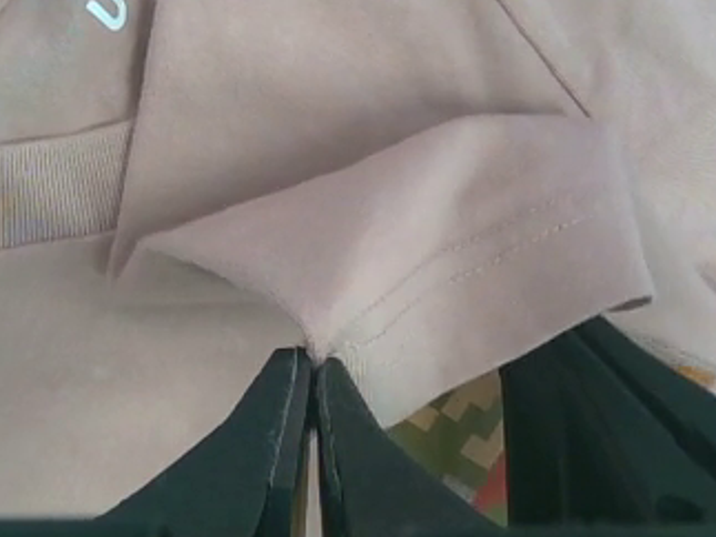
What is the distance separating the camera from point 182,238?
6.86 inches

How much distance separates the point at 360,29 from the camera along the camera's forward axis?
199 mm

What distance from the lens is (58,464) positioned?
0.20 meters

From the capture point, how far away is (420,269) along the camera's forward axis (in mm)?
168

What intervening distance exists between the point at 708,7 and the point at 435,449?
0.14m

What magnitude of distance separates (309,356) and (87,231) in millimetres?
69

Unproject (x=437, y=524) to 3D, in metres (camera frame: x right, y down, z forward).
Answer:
(0.007, 0.023, 0.078)

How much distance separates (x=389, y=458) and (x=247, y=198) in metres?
0.11

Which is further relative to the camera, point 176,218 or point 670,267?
point 670,267

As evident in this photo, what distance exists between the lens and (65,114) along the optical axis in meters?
0.18

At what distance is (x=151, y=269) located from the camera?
0.19 m

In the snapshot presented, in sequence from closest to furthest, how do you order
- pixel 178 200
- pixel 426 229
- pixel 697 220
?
pixel 426 229 → pixel 178 200 → pixel 697 220

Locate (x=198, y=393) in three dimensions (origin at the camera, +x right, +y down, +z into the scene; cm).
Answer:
(-3.9, 3.0, 20.8)

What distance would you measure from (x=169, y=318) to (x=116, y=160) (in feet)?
0.12

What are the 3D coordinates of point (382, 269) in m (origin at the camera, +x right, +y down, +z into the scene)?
(0.004, 0.000, 0.160)

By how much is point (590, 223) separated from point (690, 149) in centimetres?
9.4

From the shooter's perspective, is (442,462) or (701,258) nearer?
(442,462)

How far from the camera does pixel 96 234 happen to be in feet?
0.61

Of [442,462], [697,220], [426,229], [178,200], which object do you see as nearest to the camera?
[426,229]

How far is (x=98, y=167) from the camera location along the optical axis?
0.18 metres

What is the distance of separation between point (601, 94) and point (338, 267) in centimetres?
11.7

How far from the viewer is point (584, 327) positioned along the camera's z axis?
0.20m

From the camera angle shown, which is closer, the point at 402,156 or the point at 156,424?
the point at 402,156
